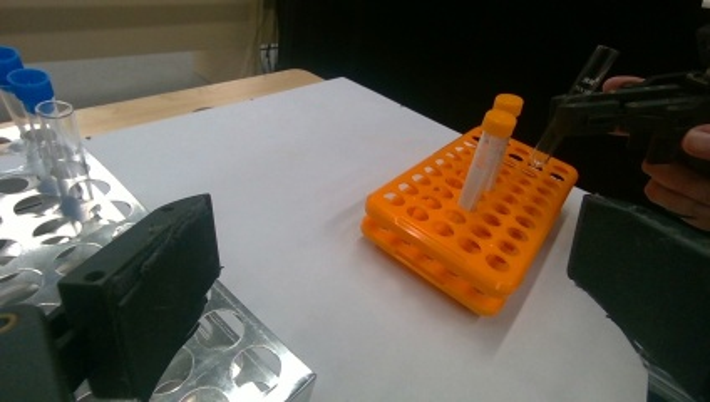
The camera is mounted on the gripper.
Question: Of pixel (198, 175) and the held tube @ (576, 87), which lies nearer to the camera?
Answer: the held tube @ (576, 87)

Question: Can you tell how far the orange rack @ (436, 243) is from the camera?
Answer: around 26 cm

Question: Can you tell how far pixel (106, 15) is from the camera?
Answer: around 130 cm

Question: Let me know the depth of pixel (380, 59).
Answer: around 131 cm

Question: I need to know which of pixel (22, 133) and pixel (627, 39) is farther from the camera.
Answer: pixel (627, 39)

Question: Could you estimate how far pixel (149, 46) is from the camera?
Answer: around 147 cm

